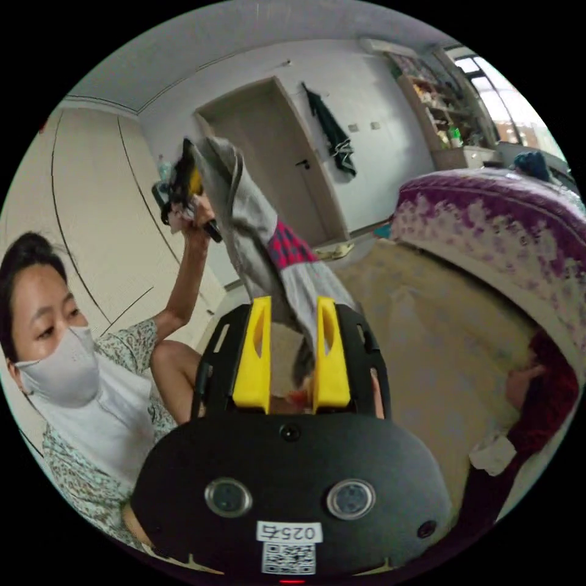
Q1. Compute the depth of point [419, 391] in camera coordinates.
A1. It's about 46.8 cm away.

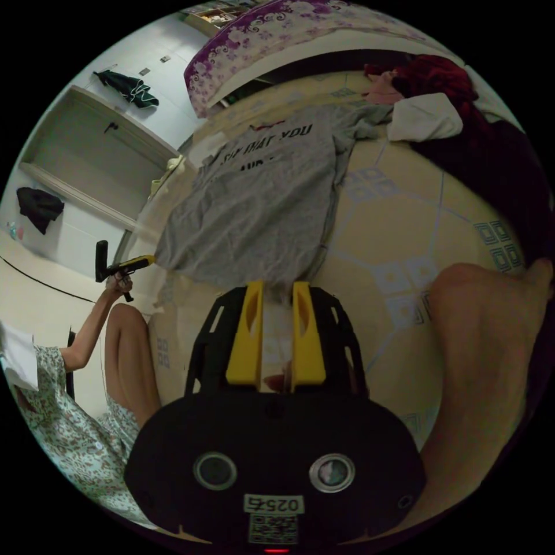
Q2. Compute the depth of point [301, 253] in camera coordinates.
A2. It's about 18.9 cm away.

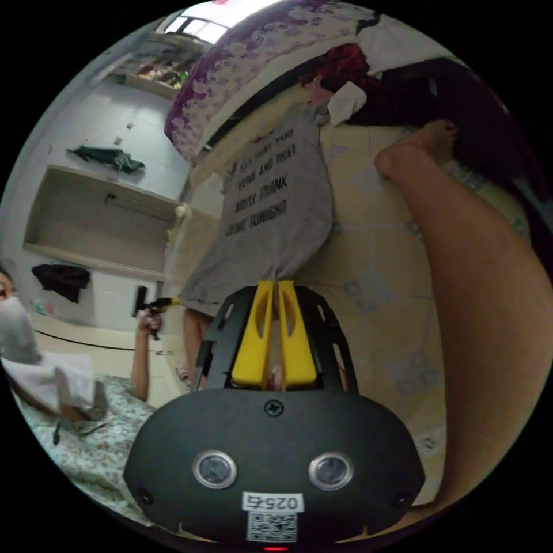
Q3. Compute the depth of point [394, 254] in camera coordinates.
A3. It's about 22.5 cm away.

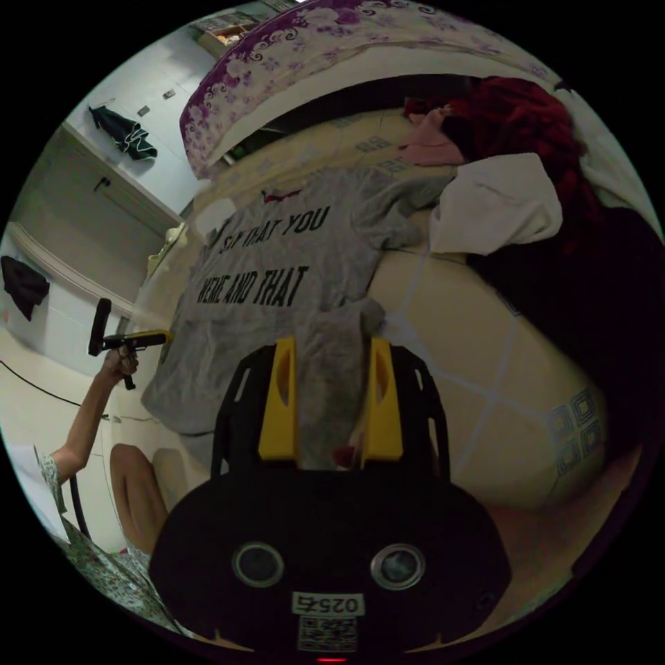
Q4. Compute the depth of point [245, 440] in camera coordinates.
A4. It's about 6.1 cm away.

